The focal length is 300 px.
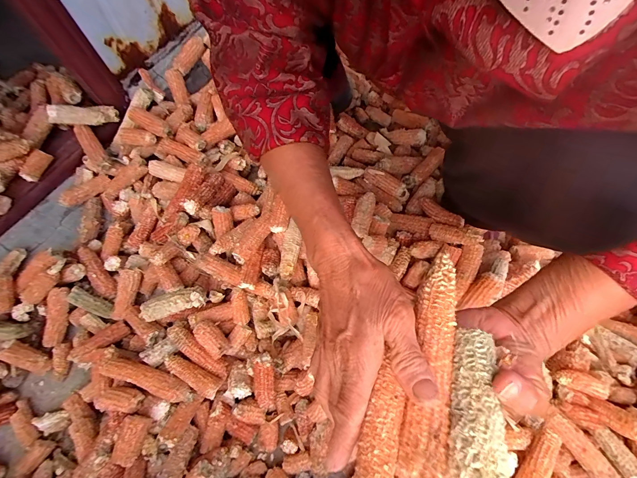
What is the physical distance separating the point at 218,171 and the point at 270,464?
1.671 ft

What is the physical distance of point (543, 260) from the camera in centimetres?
51.8

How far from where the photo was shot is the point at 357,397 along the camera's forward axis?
0.704 feet

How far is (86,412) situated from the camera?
0.473m

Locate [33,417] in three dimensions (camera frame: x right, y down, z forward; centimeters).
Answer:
(-45.0, 28.2, 47.9)

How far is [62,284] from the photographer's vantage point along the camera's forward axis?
0.526 metres

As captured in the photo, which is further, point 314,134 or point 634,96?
point 314,134

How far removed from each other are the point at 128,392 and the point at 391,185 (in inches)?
20.56

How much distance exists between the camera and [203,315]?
0.489 meters

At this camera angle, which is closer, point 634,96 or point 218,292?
point 634,96

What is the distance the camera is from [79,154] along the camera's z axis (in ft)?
1.907

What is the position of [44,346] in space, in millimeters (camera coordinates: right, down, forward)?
(-456, 179, 506)

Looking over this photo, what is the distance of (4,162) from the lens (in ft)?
1.668

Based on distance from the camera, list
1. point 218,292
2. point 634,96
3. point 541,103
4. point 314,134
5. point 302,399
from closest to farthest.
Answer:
point 634,96, point 541,103, point 314,134, point 302,399, point 218,292

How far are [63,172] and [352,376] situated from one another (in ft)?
2.164

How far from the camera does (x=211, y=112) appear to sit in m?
0.646

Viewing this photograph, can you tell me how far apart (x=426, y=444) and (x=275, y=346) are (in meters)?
0.324

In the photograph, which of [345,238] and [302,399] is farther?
[302,399]

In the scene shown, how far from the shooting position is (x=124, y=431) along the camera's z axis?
0.400m

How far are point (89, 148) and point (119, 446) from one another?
1.654 ft

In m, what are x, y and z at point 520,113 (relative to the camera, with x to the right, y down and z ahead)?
(0.121, -0.075, 0.182)

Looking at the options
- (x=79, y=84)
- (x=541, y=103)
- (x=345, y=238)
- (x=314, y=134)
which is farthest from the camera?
(x=79, y=84)

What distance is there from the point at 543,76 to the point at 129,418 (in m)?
0.546
